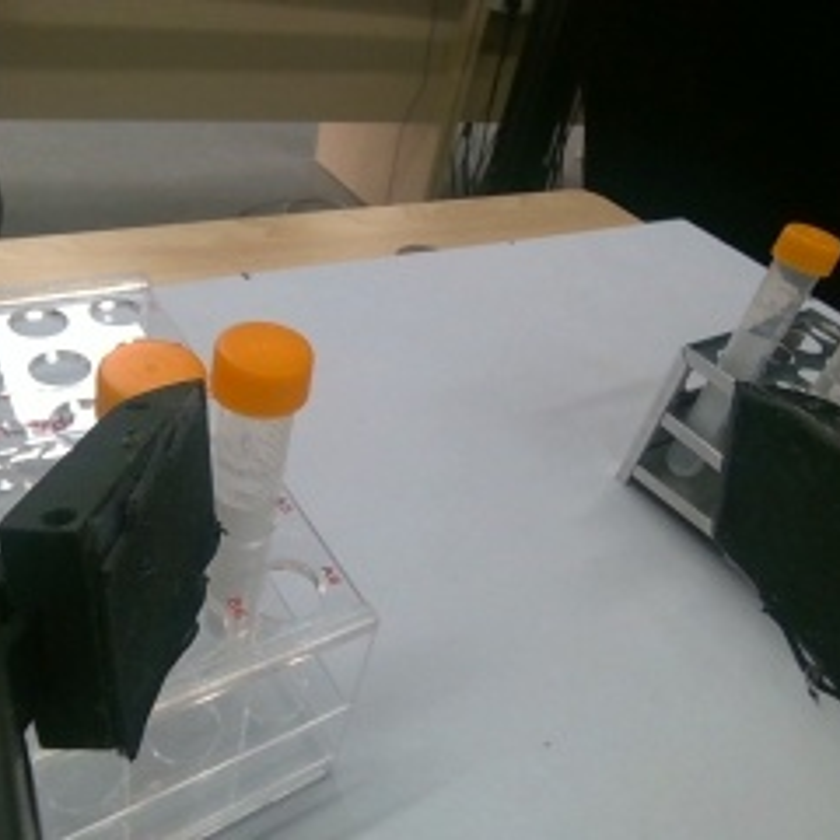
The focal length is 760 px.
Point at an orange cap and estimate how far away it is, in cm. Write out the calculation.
Pixel: (260, 351)
Endpoints: (216, 364), (310, 376)
Size in pixels = sqrt((310 - 216)**2 + (376 - 364)**2) = 95 px
Physical size ~ 1.9 cm
Depth = focal length * physical size / size in pixels = 760 * 1.9 / 95 = 15.2 cm
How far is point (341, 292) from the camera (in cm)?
42.4
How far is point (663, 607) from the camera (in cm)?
29.1
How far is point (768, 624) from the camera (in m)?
0.295
